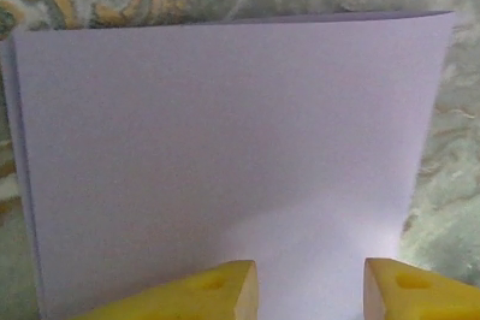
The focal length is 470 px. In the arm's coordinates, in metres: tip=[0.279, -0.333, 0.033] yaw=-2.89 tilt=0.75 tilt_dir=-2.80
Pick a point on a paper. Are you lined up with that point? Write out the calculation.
Paper: pixel (190, 148)
Where the gripper would land if lowered vertically: (252, 242)
Offset right in the picture ≈ -0.012 m
Offset up in the picture ≈ 0.028 m
Picture right, in the arm's axes = (cos(yaw), sin(yaw)) = (cos(-2.89), sin(-2.89)) = (-0.969, -0.249)
Picture up, in the arm's axes = (-sin(yaw), cos(yaw)) = (0.249, -0.969)
Move = offset right × picture right + offset up × picture up = -0.012 × (-0.969, -0.249) + 0.028 × (0.249, -0.969) = (0.019, -0.024) m
Goal = tip + move = (0.279, -0.333) + (0.019, -0.024) = (0.298, -0.357) m
Distance to move = √(0.019² + (-0.024)²) = 0.031 m
Lined up (within 0.02 m)? 0.031 ≥ 0.02, so no
